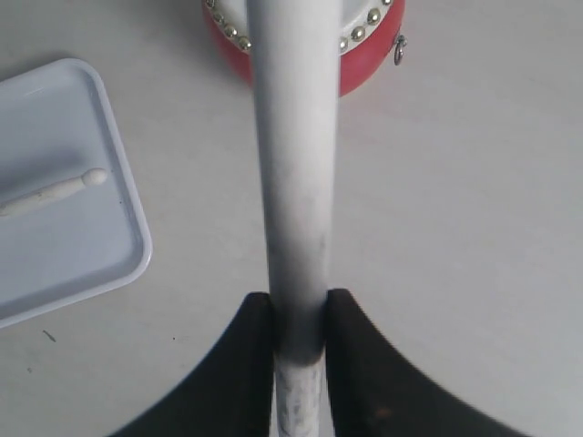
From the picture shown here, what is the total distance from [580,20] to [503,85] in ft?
0.26

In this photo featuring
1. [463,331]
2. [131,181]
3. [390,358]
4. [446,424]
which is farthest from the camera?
[131,181]

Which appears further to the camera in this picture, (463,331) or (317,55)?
(463,331)

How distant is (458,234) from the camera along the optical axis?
34.8 centimetres

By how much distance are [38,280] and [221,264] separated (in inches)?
6.09

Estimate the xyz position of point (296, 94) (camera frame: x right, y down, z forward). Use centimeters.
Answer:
(0.1, -1.8, 7.4)

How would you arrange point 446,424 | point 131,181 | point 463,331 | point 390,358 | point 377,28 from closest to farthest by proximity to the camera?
1. point 446,424
2. point 390,358
3. point 377,28
4. point 463,331
5. point 131,181

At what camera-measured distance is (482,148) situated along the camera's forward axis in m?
0.35

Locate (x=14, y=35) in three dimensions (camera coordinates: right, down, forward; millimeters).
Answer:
(-242, -145, 397)

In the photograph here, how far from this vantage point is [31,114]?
38.6cm

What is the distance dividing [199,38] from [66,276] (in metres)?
0.23

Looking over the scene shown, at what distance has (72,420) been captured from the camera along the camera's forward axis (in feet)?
1.21

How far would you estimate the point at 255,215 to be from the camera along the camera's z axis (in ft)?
1.20

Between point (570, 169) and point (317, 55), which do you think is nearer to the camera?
point (317, 55)

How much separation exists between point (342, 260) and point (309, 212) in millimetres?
274

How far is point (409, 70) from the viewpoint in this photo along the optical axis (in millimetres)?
361

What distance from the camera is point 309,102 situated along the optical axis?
0.247 feet

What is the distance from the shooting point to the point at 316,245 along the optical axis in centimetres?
9.4

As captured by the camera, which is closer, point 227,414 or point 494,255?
point 227,414

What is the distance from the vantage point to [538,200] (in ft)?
1.13

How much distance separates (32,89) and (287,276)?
14.87 inches

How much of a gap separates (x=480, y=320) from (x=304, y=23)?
0.33m

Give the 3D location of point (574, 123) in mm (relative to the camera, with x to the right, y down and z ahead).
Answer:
(217, -59, 346)
